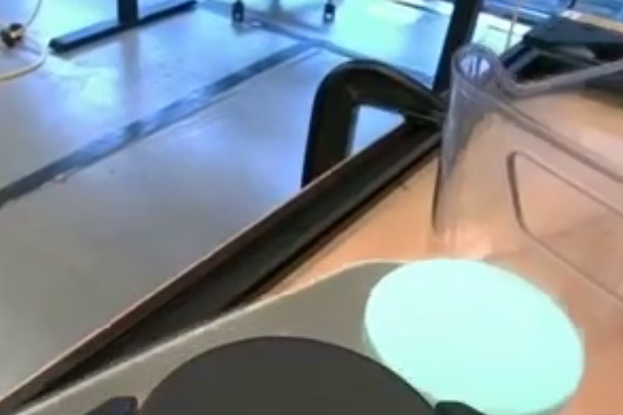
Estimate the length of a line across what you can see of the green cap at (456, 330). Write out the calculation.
Real size ≈ 4.4 cm
Endpoints: (366, 301), (582, 371)
Size in the image = √((582 - 366)² + (371 - 301)²) = 227 px
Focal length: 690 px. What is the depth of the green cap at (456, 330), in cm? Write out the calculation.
Distance = focal length × real size / size in the image = 690 × 4.4 / 227 = 13.4 cm
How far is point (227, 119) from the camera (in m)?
2.186
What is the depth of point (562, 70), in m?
0.470
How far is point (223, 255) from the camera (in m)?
0.289
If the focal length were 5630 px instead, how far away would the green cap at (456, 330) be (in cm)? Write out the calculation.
Distance = focal length × real size / size in the image = 5630 × 4.4 / 227 = 109.1 cm
